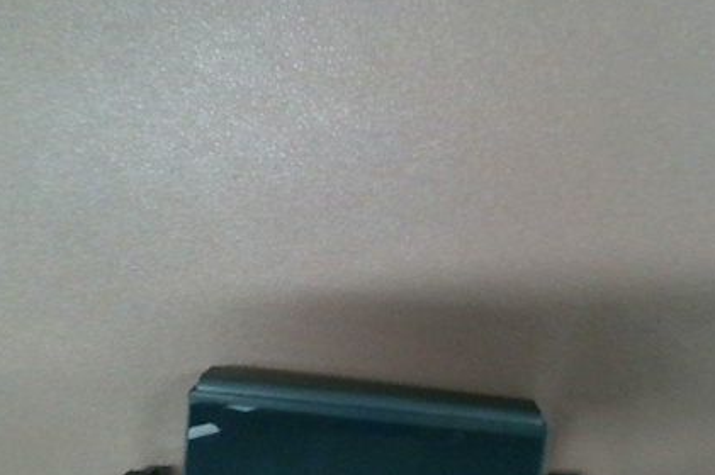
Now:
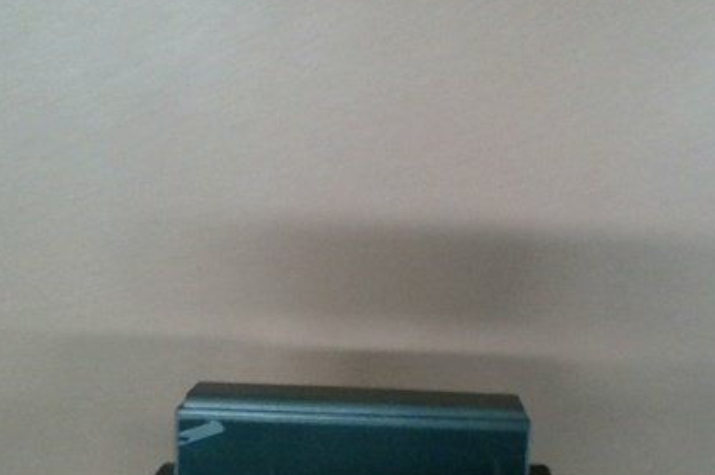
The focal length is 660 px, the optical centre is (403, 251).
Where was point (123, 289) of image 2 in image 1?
out of view
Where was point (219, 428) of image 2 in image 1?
moved
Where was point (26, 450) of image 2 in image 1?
[514, 171]
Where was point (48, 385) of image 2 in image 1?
[532, 64]
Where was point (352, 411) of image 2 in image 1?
moved
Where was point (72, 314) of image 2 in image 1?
out of view
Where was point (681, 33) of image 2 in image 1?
out of view
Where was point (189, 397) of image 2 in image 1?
moved
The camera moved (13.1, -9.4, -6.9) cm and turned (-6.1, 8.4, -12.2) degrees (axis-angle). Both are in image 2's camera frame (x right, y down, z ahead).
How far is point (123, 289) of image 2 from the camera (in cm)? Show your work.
Same point in image 1: out of view, so can't triangulate
Estimated depth ≈ 20.7 cm
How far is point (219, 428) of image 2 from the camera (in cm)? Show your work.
Same point in image 1: it moved, so can't triangulate
Estimated depth ≈ 13.4 cm
